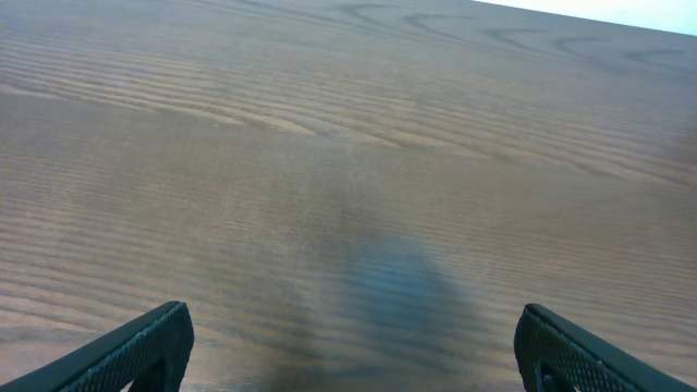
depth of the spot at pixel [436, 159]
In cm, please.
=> Approx. 30 cm
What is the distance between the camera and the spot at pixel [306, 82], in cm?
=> Approx. 35 cm
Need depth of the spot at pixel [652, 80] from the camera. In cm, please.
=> Approx. 44 cm
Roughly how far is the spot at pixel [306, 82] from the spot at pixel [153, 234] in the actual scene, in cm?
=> Approx. 20 cm
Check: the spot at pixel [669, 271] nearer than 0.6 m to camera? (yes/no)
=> Yes
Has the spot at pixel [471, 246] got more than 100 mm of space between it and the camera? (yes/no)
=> Yes
